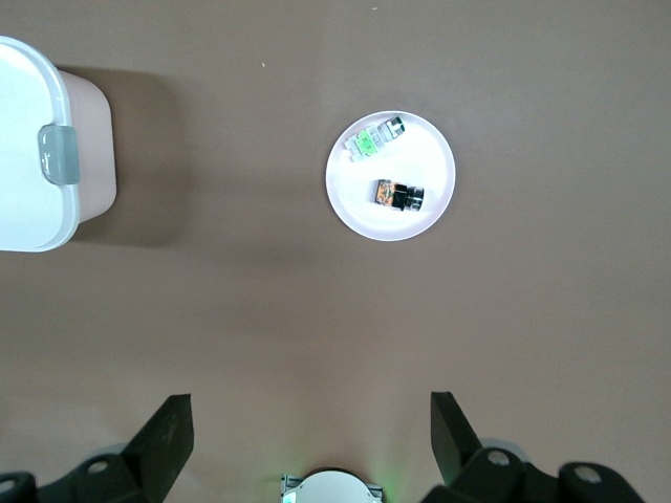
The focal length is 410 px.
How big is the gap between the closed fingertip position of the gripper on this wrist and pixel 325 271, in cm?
47.8

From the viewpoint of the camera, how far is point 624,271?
61.6 cm

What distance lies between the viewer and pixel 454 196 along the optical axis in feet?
1.966

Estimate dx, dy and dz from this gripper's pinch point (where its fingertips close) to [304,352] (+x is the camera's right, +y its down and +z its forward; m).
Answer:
(-0.045, 0.107, 0.516)

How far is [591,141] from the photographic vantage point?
569mm

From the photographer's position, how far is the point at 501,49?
1.783 ft

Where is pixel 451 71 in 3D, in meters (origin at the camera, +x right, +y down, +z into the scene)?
(0.156, -0.249, 0.554)

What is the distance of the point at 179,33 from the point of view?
557 millimetres

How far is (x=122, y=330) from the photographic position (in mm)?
686

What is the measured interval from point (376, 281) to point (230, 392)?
1.072 feet

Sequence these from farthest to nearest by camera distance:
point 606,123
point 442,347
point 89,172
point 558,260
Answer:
point 442,347, point 558,260, point 606,123, point 89,172

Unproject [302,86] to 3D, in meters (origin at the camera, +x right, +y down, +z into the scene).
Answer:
(-0.050, -0.234, 0.569)

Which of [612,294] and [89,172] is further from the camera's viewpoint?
[612,294]

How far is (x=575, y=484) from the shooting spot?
0.092 m

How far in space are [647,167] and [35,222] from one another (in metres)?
0.812

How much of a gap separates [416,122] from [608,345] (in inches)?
18.66

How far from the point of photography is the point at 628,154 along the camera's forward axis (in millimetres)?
571

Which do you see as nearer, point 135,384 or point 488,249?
point 488,249

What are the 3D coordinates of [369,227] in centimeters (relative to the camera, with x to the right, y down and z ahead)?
(4.7, -3.8, 60.9)

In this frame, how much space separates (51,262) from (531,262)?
2.512 ft

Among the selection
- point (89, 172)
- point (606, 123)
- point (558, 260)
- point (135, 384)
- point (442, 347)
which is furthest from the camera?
point (135, 384)

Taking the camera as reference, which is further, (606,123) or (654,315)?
(654,315)

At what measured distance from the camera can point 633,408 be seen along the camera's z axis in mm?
677

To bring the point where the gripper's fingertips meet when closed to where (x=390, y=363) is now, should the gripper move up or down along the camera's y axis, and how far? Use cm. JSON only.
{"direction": "down", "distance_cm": 12.4}

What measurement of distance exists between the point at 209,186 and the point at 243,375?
326 millimetres

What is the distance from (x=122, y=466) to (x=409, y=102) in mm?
557

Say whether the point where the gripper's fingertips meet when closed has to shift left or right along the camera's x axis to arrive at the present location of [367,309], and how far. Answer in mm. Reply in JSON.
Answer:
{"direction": "right", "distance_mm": 58}
